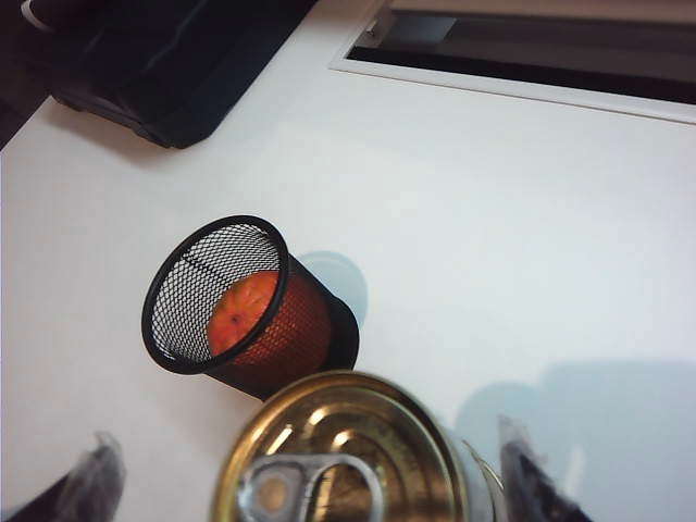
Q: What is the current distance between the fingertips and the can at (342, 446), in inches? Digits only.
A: 0.4
